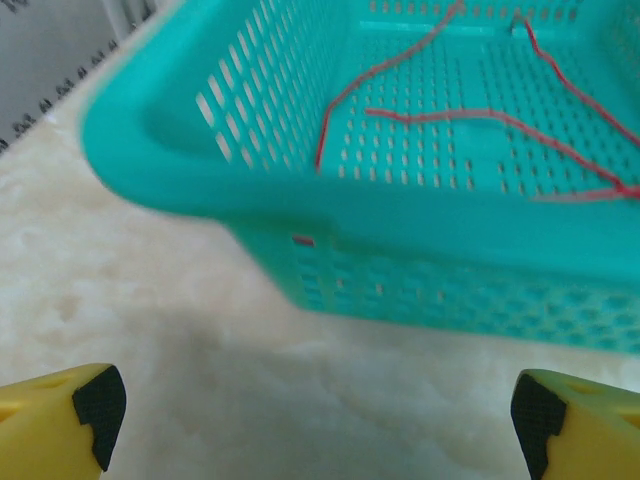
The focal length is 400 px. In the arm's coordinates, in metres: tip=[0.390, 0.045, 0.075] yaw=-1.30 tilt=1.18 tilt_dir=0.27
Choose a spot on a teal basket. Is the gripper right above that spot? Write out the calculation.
Teal basket: at (416, 227)
Where the gripper would land: (313, 450)
Error right in the image ≈ 0.015 m
Error up in the image ≈ 0.009 m
Image right, in the arm's axes = (cos(yaw), sin(yaw)) = (cos(-1.30), sin(-1.30)) = (0.267, -0.964)
Image up, in the arm's axes = (-sin(yaw), cos(yaw)) = (0.964, 0.267)
Move = error right × image right + error up × image up = 0.015 × (0.267, -0.964) + 0.009 × (0.964, 0.267) = (0.013, -0.012) m
New position = tip + move = (0.390, 0.045) + (0.013, -0.012) = (0.403, 0.033) m
Length of the move = √(0.013² + (-0.012)²) = 0.018 m
Lined up (within 0.02 m)? 0.018 < 0.02, so yes
